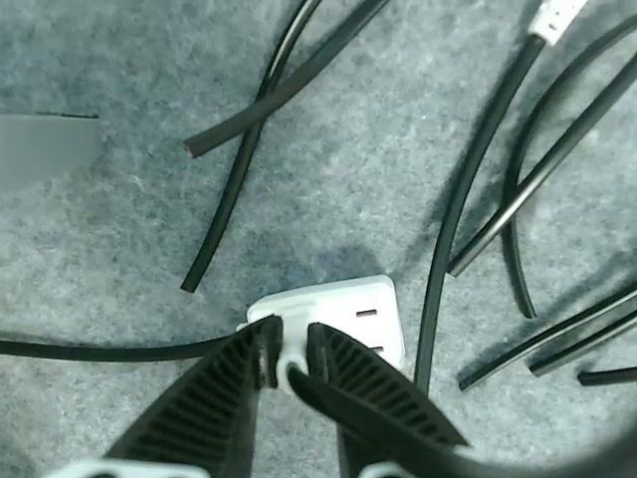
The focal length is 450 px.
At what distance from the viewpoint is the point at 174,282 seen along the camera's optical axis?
0.139m

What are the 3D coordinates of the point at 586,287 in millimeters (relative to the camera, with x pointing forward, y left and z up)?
(130, -74, -14)

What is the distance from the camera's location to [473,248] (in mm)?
126

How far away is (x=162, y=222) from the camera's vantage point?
0.441ft

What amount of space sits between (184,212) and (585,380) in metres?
0.131

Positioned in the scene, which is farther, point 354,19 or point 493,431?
point 493,431

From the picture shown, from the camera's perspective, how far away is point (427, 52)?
11.7 cm

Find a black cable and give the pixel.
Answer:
[100, 352]

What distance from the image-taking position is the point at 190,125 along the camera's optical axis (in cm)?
12.6

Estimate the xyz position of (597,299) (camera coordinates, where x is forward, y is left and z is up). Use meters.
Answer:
(0.131, -0.078, -0.017)

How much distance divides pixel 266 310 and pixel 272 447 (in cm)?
5.4

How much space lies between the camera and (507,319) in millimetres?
135

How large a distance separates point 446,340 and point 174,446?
8.6 centimetres

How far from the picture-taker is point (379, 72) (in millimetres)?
119

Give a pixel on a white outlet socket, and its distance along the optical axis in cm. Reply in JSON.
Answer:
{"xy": [343, 317], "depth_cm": 13.0}

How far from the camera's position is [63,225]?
0.137m

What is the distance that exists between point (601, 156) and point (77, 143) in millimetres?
142

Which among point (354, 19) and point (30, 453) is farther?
point (30, 453)

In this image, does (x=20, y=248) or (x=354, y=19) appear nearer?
(x=354, y=19)
